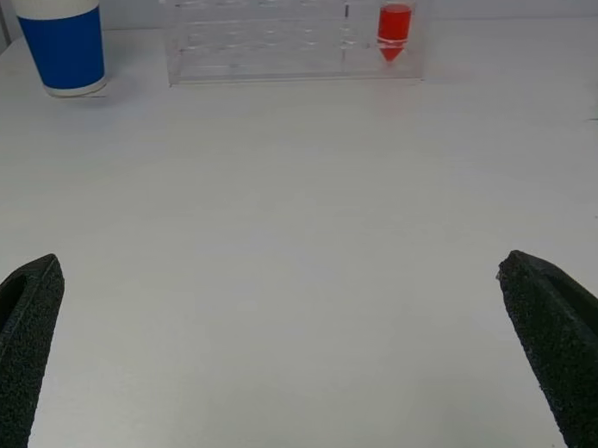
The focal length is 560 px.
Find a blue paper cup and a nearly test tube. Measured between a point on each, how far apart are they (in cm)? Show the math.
Blue paper cup: pixel (67, 77), depth ≈ 50.0 cm
Nearly test tube: pixel (393, 13), depth ≈ 48.8 cm
Offset across the image ≈ 29.6 cm
Depth offset = 50.0 - 48.8 = 1.2 cm
Distance = √(offset across the image² + depth offset²) = √(29.6² + 1.2²) = 29.6 cm
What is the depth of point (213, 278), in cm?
31.6
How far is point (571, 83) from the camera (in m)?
0.497
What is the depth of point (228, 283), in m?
0.313
